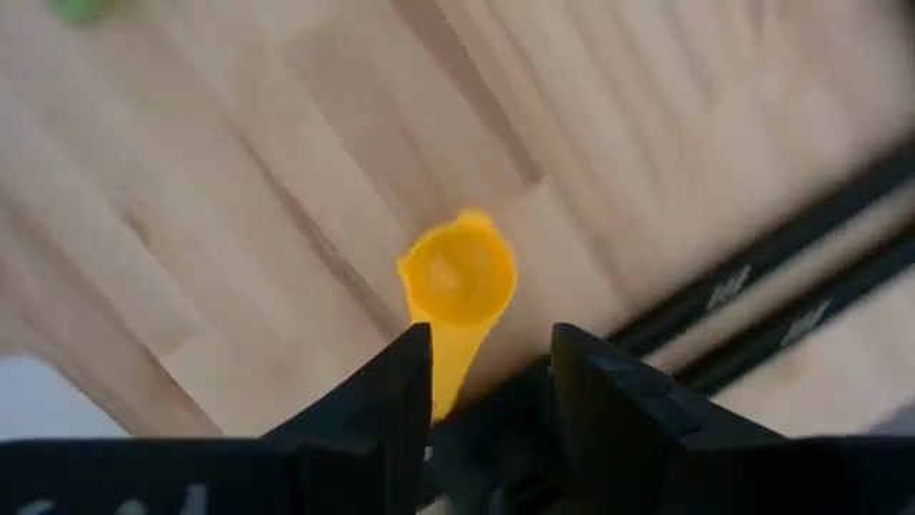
Input: From the wrist camera view, how far is the yellow cup from the fingertips? Roughly is fine.
Output: 17 centimeters
